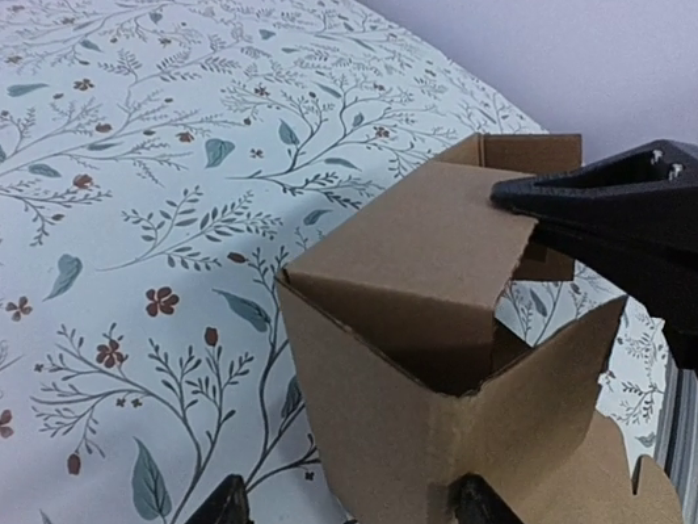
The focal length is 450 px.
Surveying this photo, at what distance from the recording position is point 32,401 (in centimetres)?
14.2

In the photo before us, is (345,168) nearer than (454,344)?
No

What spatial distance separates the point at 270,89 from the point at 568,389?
321 millimetres

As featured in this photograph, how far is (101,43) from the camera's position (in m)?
0.318

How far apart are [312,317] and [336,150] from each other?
23.5cm

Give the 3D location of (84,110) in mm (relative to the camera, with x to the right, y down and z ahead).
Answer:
(-180, -103, 258)

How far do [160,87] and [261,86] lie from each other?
0.087 meters

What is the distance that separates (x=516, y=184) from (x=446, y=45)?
61.1cm

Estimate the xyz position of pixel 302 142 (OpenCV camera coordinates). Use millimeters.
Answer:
(-34, -87, 317)

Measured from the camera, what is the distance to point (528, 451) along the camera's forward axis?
12.0cm

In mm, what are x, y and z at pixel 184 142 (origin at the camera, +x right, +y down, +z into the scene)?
(-107, -78, 271)

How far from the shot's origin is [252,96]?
0.335m

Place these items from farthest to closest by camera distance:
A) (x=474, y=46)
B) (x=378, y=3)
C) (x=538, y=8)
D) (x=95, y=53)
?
1. (x=378, y=3)
2. (x=474, y=46)
3. (x=538, y=8)
4. (x=95, y=53)

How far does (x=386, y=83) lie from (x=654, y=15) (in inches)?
15.27

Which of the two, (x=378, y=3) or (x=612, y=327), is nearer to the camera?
(x=612, y=327)

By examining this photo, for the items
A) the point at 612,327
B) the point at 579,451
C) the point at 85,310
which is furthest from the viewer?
the point at 579,451

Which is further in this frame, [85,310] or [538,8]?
[538,8]

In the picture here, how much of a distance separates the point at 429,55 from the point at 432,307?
0.564m

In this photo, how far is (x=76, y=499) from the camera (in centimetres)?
12.7

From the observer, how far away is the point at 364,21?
0.572m

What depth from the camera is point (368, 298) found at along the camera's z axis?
10.6 centimetres

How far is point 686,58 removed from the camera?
1.409 feet

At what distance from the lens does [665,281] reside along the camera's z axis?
0.353 feet
